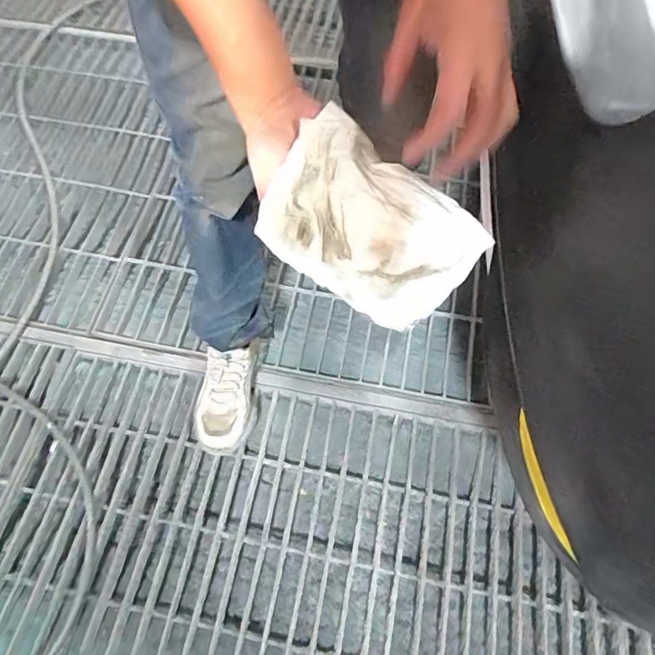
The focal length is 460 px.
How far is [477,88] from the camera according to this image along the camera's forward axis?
305 millimetres

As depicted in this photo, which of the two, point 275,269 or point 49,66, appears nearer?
point 275,269

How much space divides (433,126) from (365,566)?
0.747 metres

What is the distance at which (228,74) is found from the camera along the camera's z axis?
0.353m

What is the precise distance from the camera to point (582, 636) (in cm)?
74.3

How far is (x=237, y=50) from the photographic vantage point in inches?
13.43

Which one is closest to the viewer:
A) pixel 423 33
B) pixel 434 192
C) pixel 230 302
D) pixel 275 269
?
pixel 423 33

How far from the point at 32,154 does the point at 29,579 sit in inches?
37.05

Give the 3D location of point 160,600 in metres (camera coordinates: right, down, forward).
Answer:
(-0.282, 0.461, 0.773)

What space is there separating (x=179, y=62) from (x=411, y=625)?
870 mm

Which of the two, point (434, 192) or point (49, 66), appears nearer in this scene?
point (434, 192)

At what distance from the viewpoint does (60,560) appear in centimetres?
78.1

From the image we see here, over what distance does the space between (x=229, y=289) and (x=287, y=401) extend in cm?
28.3

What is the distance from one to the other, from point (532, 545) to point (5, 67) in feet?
5.684

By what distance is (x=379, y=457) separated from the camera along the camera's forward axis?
2.758 ft

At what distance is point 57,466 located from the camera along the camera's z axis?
85.3 centimetres

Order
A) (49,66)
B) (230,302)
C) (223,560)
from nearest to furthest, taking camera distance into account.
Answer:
(230,302), (223,560), (49,66)

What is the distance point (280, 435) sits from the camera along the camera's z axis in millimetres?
877

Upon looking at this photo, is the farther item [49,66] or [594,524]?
[49,66]

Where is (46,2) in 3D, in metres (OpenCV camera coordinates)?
(-0.848, -0.983, 1.385)

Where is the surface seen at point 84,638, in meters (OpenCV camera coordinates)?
(-0.385, 0.492, 0.725)

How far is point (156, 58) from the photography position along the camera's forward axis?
500 millimetres

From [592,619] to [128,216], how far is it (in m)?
1.227
